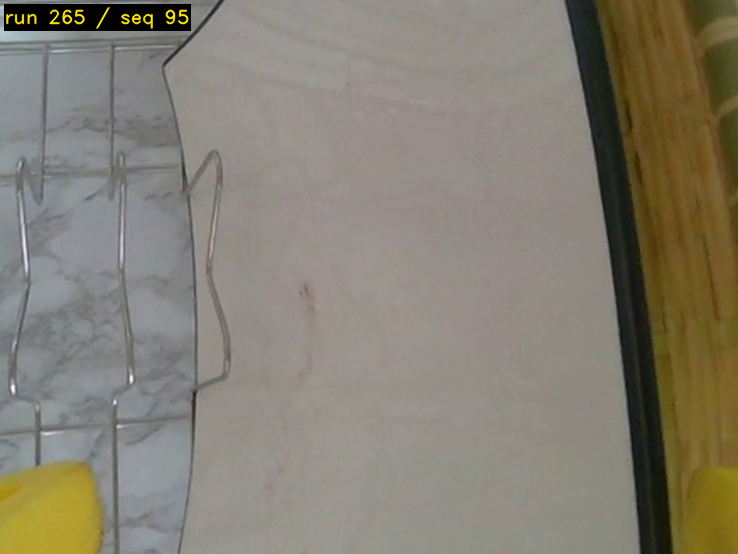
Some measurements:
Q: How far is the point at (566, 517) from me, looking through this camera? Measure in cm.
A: About 10.6 centimeters
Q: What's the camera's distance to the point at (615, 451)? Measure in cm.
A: About 9.7 centimeters
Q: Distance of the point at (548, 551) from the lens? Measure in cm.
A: About 11.0 centimeters
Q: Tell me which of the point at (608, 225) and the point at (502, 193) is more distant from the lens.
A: The point at (502, 193)
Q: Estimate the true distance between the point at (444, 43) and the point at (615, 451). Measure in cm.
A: About 8.8 centimeters
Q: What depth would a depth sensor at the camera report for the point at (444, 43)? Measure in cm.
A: About 13.8 centimeters
